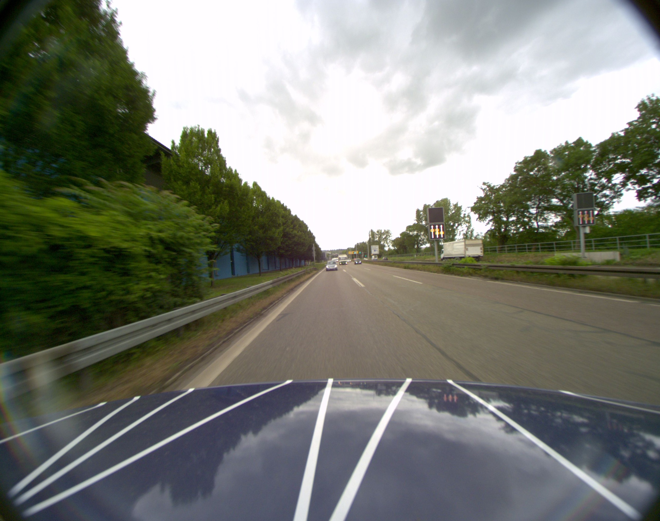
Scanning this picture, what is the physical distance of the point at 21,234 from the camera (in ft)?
7.96

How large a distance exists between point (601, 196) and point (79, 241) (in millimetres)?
43289

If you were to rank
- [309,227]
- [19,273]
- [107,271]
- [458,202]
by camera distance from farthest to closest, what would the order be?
[309,227] > [458,202] > [107,271] > [19,273]

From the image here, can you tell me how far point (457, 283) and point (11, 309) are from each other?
611 inches

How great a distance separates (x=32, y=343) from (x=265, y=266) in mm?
50522

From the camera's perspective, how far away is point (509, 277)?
11942 millimetres

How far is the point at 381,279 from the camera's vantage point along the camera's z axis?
18.8m

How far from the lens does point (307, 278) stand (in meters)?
19.6

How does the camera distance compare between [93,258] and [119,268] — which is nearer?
[93,258]

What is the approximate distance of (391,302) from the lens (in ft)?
29.9

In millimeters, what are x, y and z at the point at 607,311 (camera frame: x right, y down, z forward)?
(7589, 1319, 6357)

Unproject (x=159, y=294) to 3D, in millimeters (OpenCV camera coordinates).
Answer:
(-3200, 578, 4303)

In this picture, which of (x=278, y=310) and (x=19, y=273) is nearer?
(x=19, y=273)

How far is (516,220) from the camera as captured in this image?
116 ft

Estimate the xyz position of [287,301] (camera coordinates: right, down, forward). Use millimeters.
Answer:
(-1874, 1637, 9940)

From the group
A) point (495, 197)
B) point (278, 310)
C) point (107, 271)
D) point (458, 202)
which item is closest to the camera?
point (107, 271)

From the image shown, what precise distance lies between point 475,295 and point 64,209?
13573 millimetres

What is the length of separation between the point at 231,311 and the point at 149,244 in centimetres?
359

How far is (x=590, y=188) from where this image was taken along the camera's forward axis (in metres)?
26.4

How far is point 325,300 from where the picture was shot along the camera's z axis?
9.76 metres

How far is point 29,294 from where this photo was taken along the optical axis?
103 inches

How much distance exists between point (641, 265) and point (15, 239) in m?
30.7

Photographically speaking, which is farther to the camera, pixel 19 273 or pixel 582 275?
pixel 582 275
